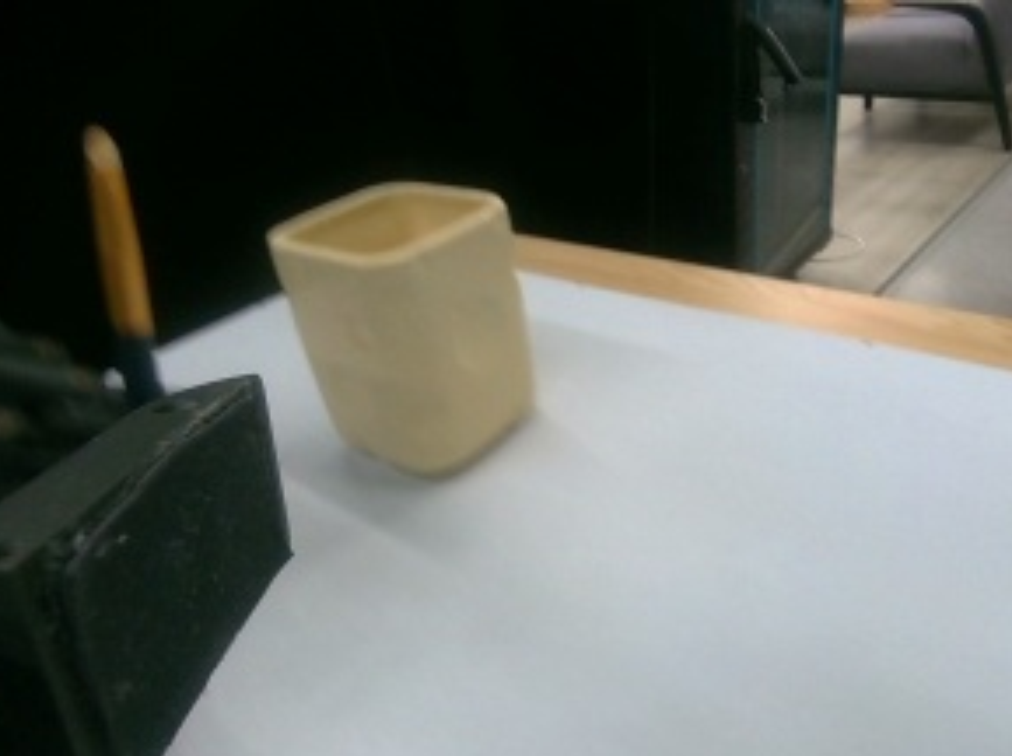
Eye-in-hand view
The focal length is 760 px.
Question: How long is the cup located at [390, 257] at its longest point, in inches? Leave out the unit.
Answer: 5.6

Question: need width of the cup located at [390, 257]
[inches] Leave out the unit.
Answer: 3.9

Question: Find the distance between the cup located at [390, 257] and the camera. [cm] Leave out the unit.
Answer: 29.2

